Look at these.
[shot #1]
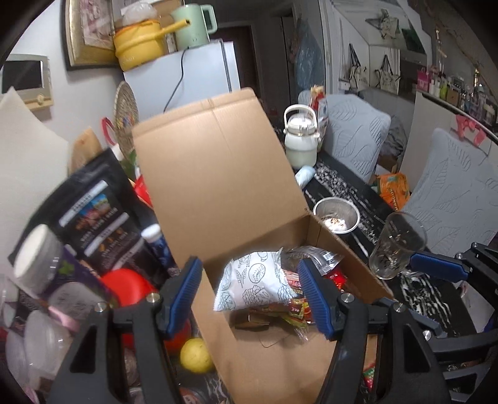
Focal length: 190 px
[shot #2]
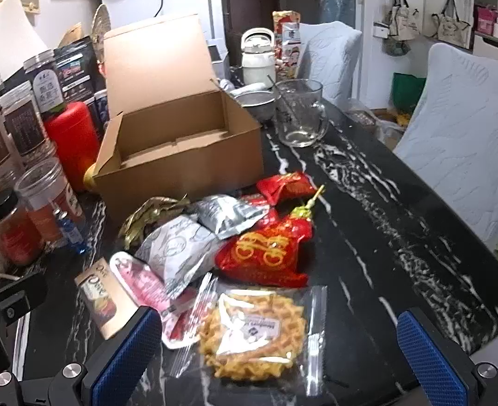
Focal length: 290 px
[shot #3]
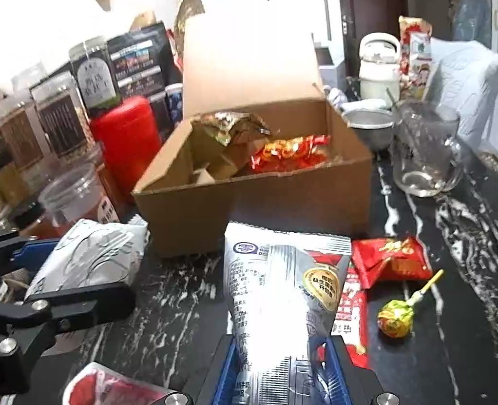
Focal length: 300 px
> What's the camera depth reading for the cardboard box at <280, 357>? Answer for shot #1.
~223 millimetres.
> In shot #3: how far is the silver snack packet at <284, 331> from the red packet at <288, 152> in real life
~284 millimetres.
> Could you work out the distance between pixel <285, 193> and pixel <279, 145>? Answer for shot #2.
~176 millimetres.
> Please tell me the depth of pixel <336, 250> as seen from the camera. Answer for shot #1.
~270 millimetres.
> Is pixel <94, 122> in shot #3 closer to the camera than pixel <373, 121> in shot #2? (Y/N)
Y.
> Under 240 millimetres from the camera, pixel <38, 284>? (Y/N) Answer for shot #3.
Y.
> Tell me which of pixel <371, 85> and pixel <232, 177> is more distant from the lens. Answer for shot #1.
Pixel <371, 85>.
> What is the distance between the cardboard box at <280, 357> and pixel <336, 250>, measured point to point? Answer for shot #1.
~189 millimetres.
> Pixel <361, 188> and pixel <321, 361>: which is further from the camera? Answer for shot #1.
Pixel <361, 188>.
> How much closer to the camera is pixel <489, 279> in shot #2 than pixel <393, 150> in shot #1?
1192 millimetres.
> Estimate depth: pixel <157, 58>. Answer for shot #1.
~557 millimetres.
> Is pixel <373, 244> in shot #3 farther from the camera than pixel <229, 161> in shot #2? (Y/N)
N.
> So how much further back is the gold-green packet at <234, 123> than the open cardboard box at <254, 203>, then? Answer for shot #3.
~85 millimetres.
